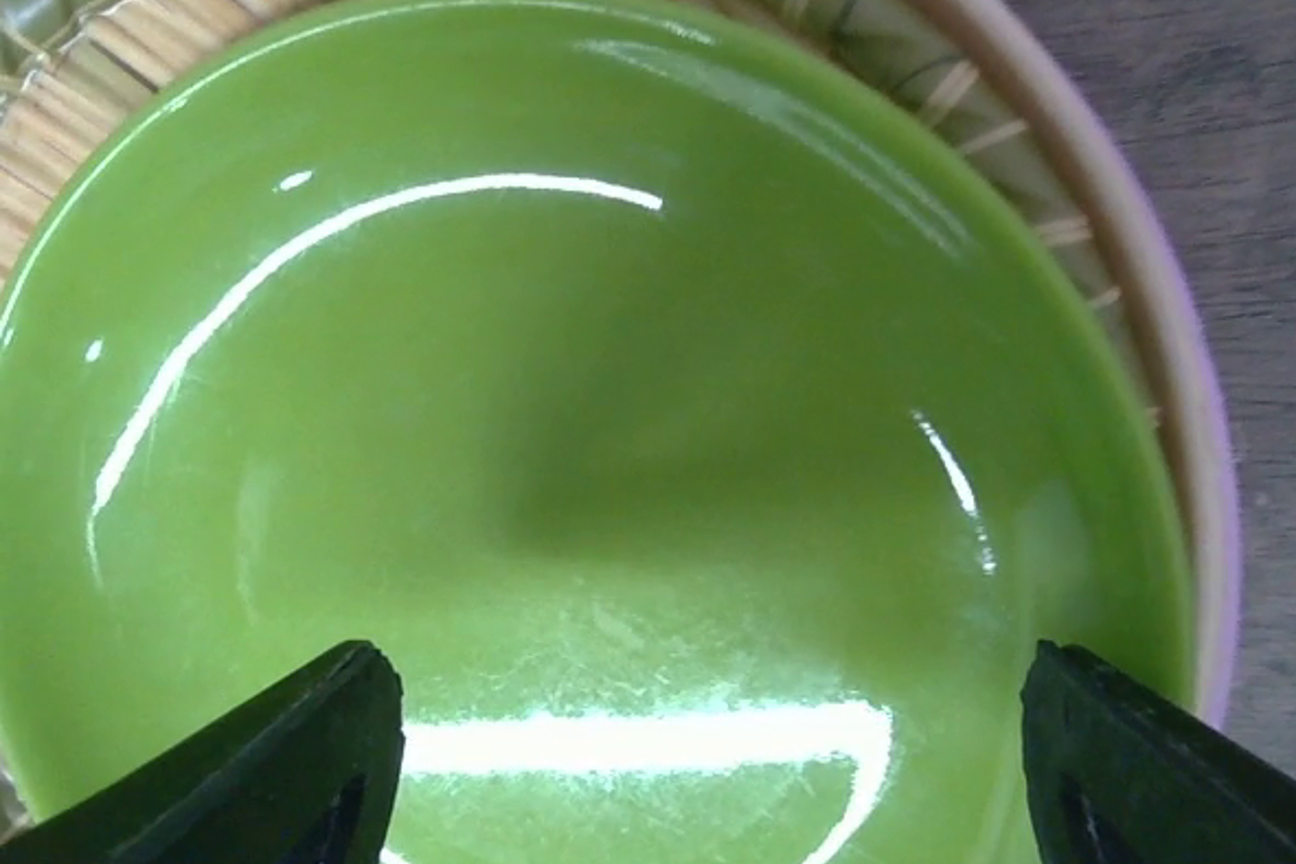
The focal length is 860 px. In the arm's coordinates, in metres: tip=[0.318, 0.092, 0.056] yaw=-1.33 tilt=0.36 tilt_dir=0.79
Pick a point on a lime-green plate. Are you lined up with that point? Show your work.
Lime-green plate: pixel (538, 338)
Where the gripper would land: (735, 637)
Offset right in the image ~ -0.024 m
Offset up in the image ~ 0.039 m
Image right, in the arm's axes = (cos(yaw), sin(yaw)) = (cos(-1.33), sin(-1.33)) = (0.238, -0.971)
Image up, in the arm's axes = (-sin(yaw), cos(yaw)) = (0.971, 0.238)
Move = offset right * image right + offset up * image up = -0.024 * (0.238, -0.971) + 0.039 * (0.971, 0.238) = (0.032, 0.033) m
New position = tip + move = (0.318, 0.092) + (0.032, 0.033) = (0.350, 0.125) m
Length of the move = sqrt(0.032**2 + 0.033**2) = 0.046 m
Lined up (within 0.02 m)? 0.046 >= 0.02, so no
